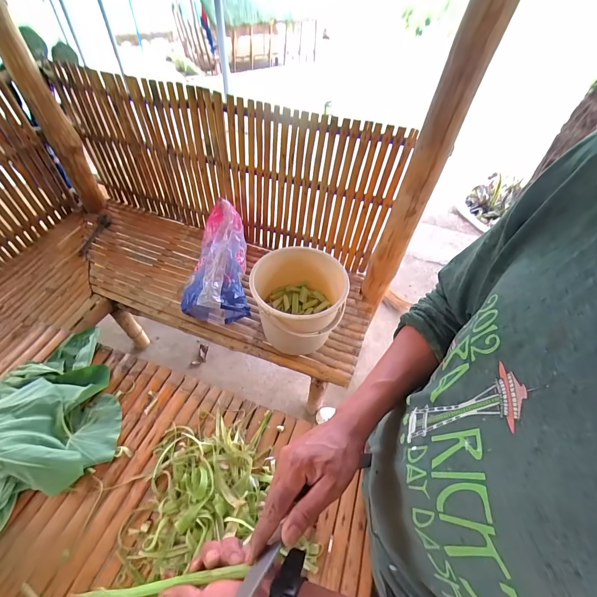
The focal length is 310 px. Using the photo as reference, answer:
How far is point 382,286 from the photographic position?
50.03 inches

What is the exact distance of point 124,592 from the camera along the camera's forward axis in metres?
0.367

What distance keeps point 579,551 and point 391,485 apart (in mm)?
227

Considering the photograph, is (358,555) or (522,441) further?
(358,555)

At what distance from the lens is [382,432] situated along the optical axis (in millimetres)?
428

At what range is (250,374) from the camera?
159.8 cm

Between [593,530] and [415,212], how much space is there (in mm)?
948

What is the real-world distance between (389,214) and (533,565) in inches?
41.94

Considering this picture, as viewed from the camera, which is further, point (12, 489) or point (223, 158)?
point (223, 158)

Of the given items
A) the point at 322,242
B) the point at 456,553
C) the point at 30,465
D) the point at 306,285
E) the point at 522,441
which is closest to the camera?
the point at 522,441

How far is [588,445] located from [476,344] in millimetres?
103

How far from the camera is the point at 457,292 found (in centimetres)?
40.1

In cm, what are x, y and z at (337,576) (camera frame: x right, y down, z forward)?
(6.5, 46.2, 52.2)

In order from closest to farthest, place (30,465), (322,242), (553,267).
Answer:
(553,267) → (30,465) → (322,242)

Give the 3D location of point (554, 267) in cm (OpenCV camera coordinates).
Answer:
(18.4, -2.3, 22.7)

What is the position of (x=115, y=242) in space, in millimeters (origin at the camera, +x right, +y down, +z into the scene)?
(-844, -258, 1450)

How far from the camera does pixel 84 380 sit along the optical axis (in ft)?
2.186

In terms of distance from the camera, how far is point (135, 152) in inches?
53.40

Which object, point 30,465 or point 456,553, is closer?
point 456,553

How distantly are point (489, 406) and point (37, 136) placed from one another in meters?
1.817

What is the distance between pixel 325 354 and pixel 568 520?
99.8 centimetres

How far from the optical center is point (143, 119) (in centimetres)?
124.0

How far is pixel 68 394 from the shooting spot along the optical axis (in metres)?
0.633
